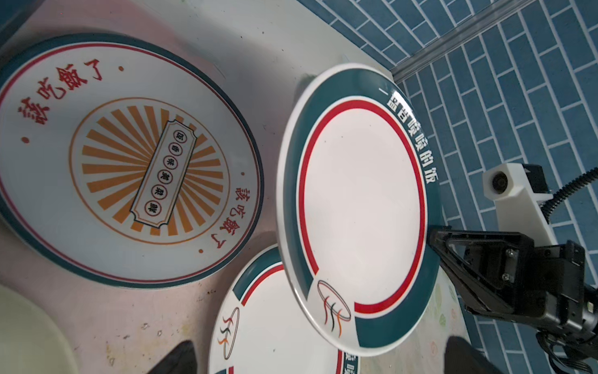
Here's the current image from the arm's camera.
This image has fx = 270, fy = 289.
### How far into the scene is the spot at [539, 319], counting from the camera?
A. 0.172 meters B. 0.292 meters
A

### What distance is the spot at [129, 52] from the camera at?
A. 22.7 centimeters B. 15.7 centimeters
A

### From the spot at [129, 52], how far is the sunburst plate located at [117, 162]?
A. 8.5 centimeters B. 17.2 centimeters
A

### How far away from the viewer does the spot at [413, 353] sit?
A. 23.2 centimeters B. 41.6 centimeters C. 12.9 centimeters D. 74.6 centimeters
B

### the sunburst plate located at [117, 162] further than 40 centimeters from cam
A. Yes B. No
B

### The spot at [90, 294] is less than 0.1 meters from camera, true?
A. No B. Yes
A

